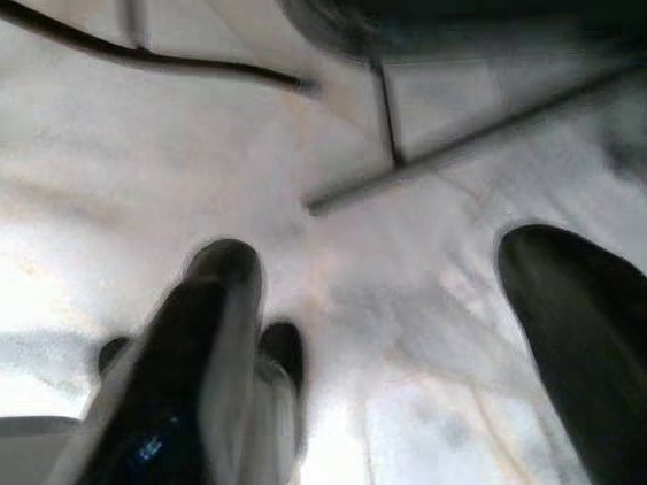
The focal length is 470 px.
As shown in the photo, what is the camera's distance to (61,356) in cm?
62.5

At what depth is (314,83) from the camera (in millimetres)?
629

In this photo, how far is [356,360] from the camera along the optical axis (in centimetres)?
61.2

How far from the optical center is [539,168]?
0.617 m

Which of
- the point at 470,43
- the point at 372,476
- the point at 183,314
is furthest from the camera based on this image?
the point at 372,476

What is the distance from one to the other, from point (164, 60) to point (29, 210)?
307mm

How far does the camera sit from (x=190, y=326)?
0.218 ft

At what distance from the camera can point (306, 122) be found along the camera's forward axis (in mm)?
629

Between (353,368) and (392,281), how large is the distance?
125 mm

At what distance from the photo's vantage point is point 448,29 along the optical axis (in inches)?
8.72

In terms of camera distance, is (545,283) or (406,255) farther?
(406,255)

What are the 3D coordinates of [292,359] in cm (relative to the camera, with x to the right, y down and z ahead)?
(-3.9, 14.7, 59.2)

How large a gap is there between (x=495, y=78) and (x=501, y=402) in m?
0.431

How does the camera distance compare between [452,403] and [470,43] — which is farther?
[452,403]

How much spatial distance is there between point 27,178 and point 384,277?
1.673 feet

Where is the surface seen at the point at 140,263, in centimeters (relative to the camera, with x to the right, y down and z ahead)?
(-24.5, 2.8, 62.7)

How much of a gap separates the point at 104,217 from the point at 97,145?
10.2 cm

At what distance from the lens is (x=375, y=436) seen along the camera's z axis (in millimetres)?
606

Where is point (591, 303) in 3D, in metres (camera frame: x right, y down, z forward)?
(0.041, 0.009, 0.071)

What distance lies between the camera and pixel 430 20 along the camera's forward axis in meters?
0.220

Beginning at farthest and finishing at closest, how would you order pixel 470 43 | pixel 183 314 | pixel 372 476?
pixel 372 476 → pixel 470 43 → pixel 183 314

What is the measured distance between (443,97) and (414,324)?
0.308 metres

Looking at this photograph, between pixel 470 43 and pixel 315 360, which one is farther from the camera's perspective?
pixel 315 360
